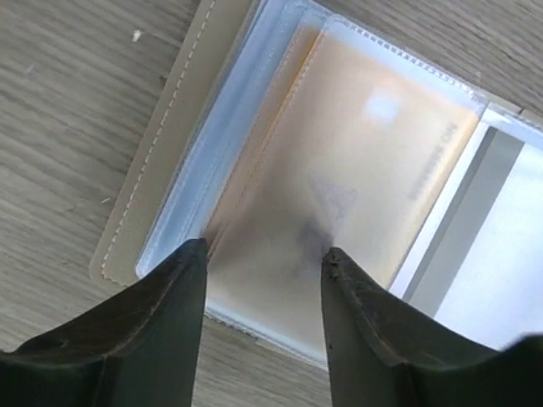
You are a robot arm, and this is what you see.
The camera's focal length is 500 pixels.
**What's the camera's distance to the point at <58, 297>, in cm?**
16

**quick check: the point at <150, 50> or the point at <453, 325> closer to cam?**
point at <150, 50>

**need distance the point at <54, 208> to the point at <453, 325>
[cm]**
14

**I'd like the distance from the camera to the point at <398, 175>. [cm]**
16

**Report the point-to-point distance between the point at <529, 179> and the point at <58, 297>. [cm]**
15

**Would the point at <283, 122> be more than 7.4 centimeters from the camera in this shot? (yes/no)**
yes

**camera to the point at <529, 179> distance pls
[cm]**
16

